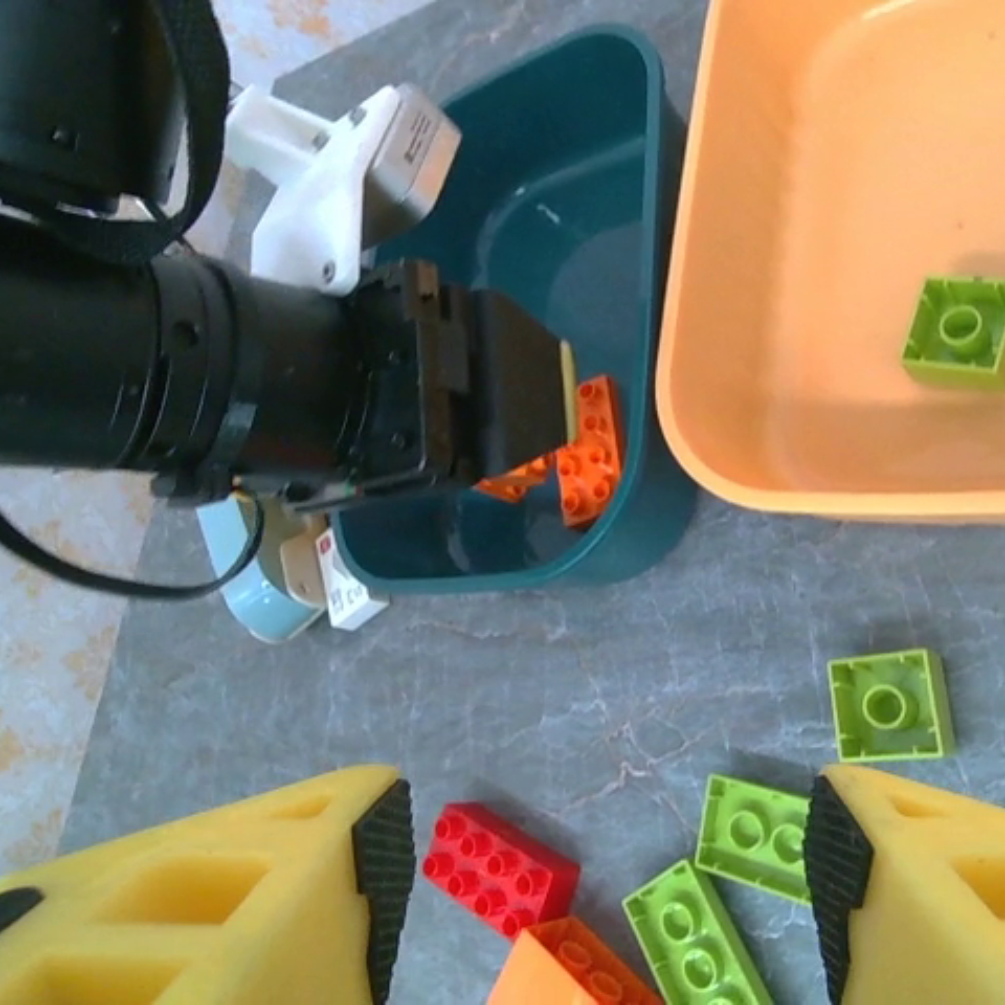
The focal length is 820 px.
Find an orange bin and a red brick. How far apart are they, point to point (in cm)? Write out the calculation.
Orange bin: at (765, 451), depth ≈ 31.2 cm
Red brick: at (497, 865), depth ≈ 32.2 cm
Offset in the image plane ≈ 19.3 cm
Depth offset = 32.2 - 31.2 = 1.0 cm
Straight-line distance = √(offset in the image plane² + depth offset²) = √(19.3² + 1.0²) = 19.3 cm
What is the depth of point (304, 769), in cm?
43.0
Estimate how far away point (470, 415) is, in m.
0.238
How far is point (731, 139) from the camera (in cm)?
31.0
